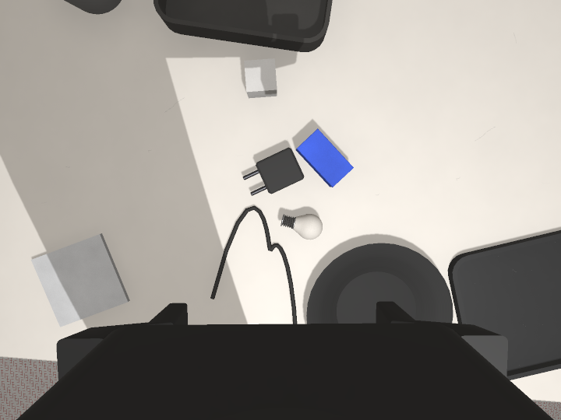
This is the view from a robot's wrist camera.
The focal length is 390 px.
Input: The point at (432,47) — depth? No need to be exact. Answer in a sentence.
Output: The camera's distance to the point at (432,47) comes out to 427 millimeters.
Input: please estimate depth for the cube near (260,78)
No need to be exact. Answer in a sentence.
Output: The distance from the camera to the cube near (260,78) is 397 millimeters.
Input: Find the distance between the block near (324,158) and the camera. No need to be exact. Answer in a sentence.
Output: The block near (324,158) lies at roughly 410 millimeters from the camera.
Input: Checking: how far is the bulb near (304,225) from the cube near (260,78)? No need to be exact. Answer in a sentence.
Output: The 3D distance between the bulb near (304,225) and the cube near (260,78) comes to 158 millimeters.
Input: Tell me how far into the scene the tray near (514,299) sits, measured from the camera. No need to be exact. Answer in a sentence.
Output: The distance between the lens and the tray near (514,299) is 447 millimeters.
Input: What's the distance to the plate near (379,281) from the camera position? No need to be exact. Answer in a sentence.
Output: Relative to the camera, the plate near (379,281) sits at a depth of 443 millimeters.
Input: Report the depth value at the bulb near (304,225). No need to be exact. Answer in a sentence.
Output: The bulb near (304,225) has a depth from the camera of 415 millimeters.
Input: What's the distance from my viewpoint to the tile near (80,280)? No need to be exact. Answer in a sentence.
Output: The picture puts the tile near (80,280) at a depth of 438 millimeters.
